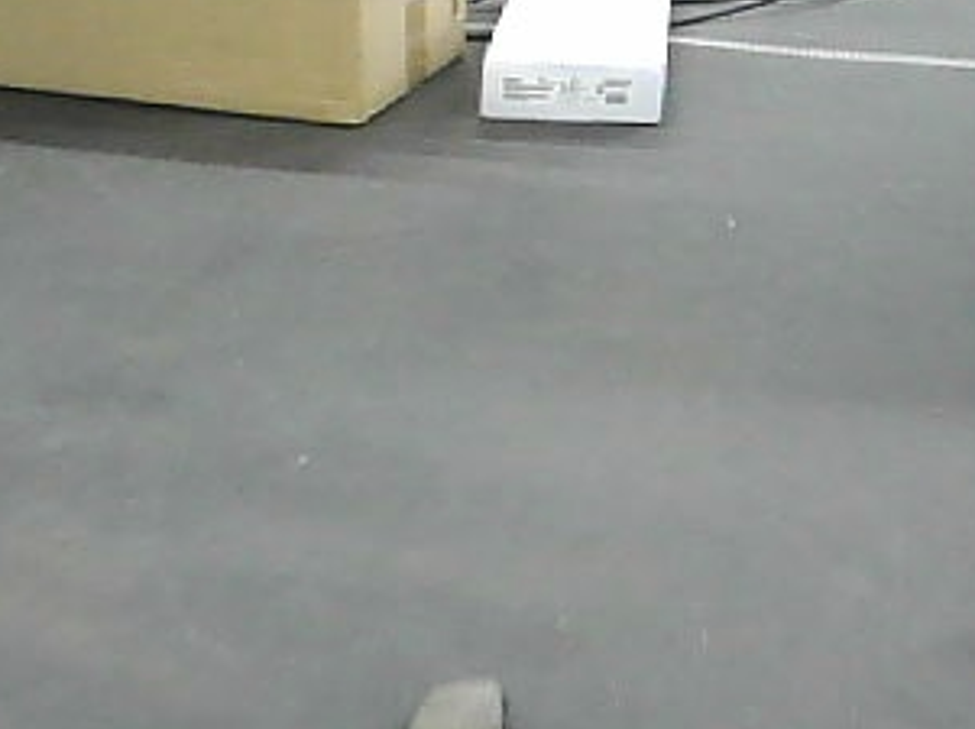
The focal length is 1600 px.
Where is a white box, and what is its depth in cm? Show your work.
Pixel: (578, 53)
Edges: (500, 19), (665, 26)
Apparent size = √((665 - 500)² + (26 - 19)²) = 165 px
Physical size ≈ 13.4 cm
Distance from the camera = focal length · physical size / apparent size = 1600 · 13.4 / 165 = 129.9 cm
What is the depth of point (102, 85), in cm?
125.0
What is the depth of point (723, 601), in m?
0.64
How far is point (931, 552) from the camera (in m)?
0.67
